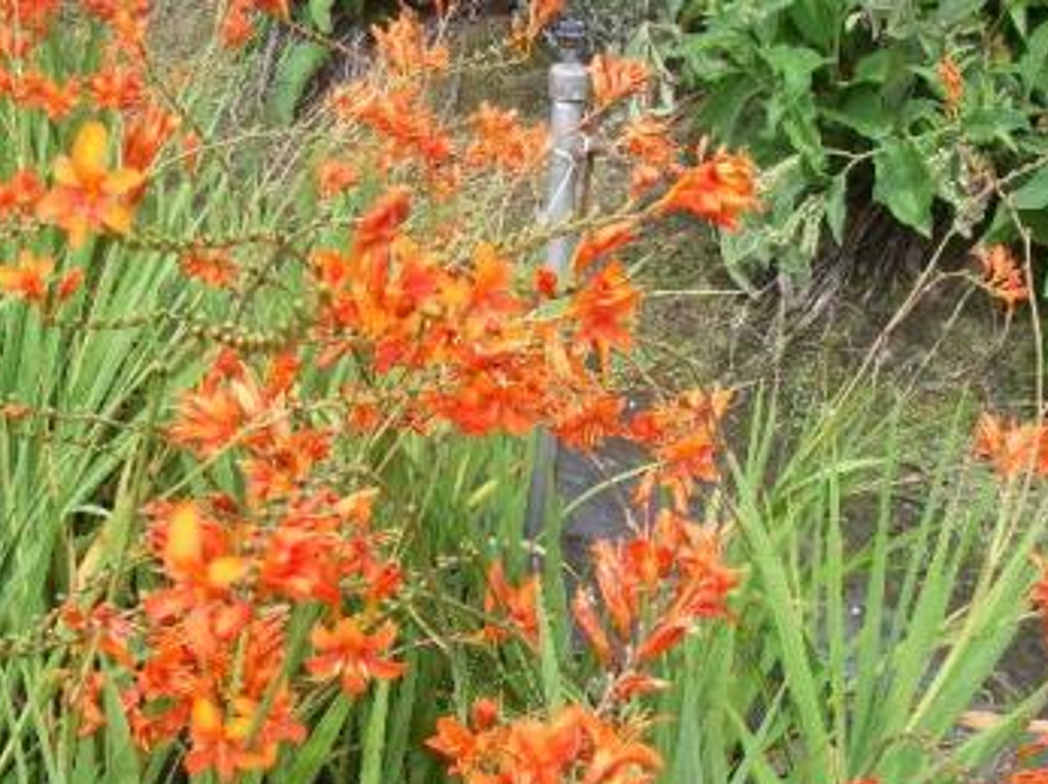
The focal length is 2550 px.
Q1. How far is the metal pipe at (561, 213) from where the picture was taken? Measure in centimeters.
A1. Around 148.9 cm

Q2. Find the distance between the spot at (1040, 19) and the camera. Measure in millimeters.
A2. Around 2167 mm

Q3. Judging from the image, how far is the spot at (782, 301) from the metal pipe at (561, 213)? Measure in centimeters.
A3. Around 76.2 cm

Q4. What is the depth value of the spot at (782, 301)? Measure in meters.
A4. Around 2.220 m

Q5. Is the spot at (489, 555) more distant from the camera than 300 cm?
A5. No

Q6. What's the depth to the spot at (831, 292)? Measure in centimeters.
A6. Around 224.7 cm

